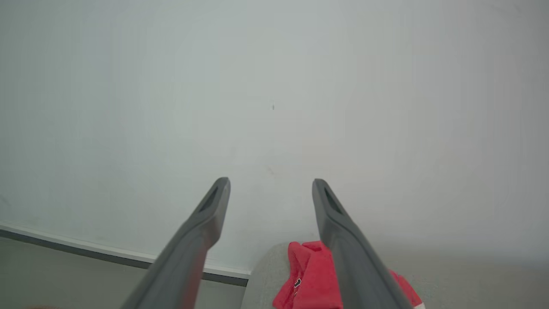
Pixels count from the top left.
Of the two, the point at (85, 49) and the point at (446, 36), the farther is the point at (85, 49).
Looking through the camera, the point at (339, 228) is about 7.6 centimetres away.
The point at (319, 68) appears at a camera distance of 40.9 centimetres.
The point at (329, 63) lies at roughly 40.2 centimetres from the camera.
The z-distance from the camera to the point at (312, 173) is 49.9 centimetres.
